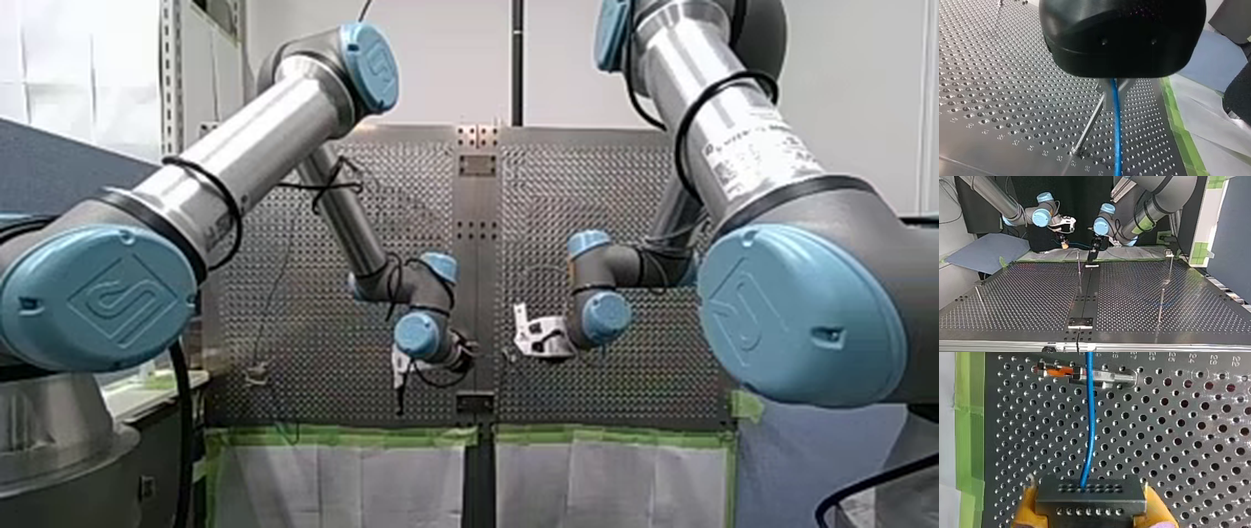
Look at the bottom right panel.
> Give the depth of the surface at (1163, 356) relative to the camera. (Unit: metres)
About 0.331 m from the camera.
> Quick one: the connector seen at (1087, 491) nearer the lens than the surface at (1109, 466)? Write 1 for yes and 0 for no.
1
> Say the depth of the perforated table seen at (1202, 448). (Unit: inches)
Its depth is about 13.0 in.
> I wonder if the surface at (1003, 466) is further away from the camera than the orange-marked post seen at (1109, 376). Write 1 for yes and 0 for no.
1
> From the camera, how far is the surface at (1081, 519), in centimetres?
Around 11.5 cm.
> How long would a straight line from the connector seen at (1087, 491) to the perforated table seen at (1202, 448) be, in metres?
About 0.241 m.
